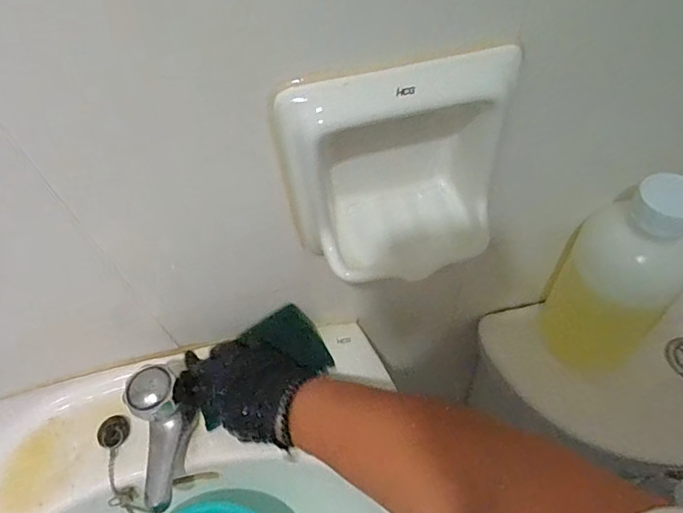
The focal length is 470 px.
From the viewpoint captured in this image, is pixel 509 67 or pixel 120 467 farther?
pixel 120 467

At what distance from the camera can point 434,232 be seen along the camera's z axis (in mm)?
371

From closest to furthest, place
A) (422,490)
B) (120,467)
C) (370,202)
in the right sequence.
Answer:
1. (422,490)
2. (370,202)
3. (120,467)

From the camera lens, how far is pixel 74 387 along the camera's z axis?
0.495 metres

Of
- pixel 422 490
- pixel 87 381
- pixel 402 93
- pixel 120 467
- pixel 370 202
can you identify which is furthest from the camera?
pixel 87 381

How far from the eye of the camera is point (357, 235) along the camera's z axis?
0.369 metres

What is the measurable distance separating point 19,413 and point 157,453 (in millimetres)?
176

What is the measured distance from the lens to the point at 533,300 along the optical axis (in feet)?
1.830

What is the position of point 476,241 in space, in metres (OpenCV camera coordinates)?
(0.103, -0.012, 0.360)

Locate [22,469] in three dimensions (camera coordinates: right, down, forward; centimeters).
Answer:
(-30.1, 20.1, 44.8)

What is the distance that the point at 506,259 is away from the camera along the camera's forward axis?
20.82 inches

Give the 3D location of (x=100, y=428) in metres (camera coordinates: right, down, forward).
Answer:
(-0.230, 0.164, 0.454)

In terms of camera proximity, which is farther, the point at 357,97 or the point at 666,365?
the point at 666,365

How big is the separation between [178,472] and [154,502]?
1.61 inches

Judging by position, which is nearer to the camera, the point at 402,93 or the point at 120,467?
the point at 402,93

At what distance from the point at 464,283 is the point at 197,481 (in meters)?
0.355

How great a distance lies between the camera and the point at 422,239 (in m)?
0.369

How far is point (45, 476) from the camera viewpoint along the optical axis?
1.454 feet

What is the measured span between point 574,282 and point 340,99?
37.5 cm

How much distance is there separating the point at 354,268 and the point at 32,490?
1.206ft

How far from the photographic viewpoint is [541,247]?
517mm

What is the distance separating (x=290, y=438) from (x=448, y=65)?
11.85 inches

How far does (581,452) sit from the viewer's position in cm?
49.2
